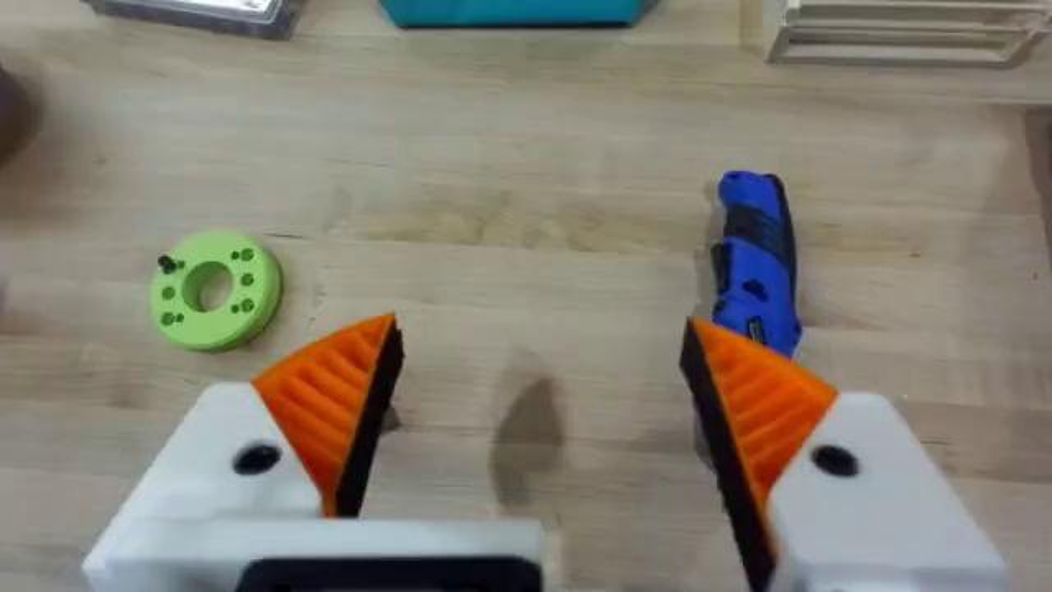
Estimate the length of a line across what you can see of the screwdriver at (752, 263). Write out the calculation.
True span: about 5.3 cm
Edges: (712, 263), (796, 263)
Apparent span = 796 - 712 = 84 px
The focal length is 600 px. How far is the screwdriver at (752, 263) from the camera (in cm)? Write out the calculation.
Distance from the camera = focal length * true span / apparent span = 600 * 5.3 / 84 = 37.9 cm
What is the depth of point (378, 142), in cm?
48.1
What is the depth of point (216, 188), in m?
0.478
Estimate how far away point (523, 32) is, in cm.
50.5
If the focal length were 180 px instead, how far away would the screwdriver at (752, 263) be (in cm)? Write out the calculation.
Distance from the camera = focal length * true span / apparent span = 180 * 5.3 / 84 = 11.4 cm
